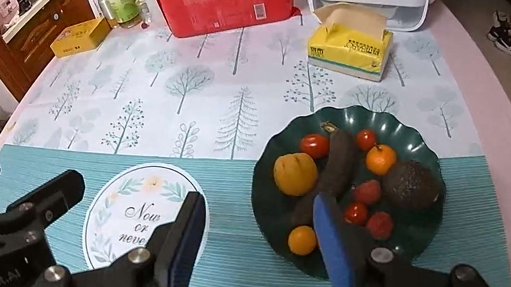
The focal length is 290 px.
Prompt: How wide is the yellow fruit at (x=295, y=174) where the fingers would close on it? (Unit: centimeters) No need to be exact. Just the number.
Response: 5

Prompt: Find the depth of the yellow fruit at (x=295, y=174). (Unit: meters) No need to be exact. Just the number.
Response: 0.32

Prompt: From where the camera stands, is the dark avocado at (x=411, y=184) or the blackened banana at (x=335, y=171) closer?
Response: dark avocado

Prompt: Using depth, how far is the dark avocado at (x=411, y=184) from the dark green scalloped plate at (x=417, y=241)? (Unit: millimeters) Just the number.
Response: 66

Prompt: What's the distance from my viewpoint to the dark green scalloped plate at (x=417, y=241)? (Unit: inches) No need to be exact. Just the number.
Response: 11

